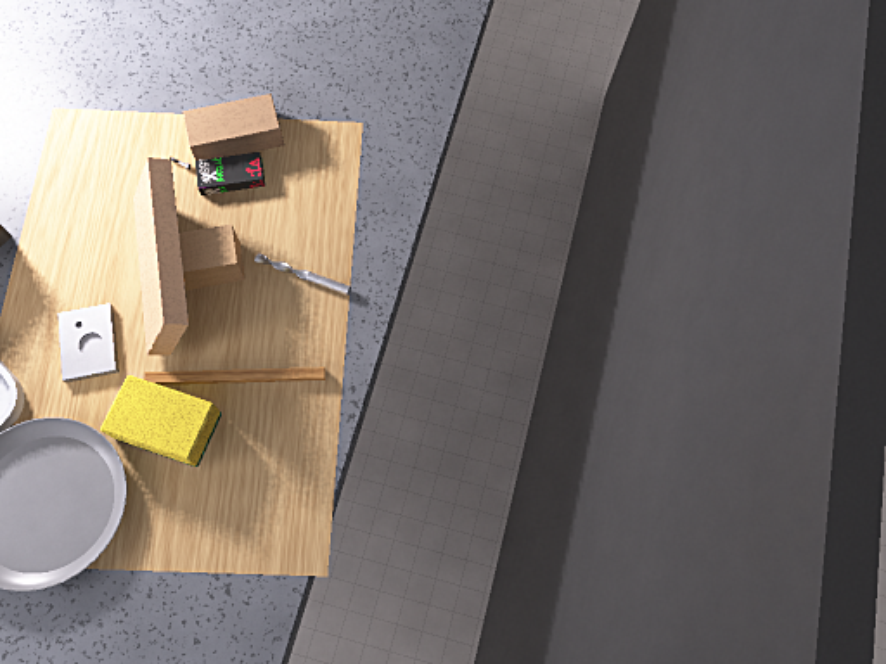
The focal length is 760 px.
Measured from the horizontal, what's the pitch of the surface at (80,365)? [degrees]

1

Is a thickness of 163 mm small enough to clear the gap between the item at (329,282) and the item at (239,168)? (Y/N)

N.

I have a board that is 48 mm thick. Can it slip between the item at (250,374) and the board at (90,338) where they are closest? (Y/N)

N.

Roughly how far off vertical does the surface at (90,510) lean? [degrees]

90

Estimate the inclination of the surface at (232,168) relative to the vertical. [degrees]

90

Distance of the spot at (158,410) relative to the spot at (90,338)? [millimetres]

120

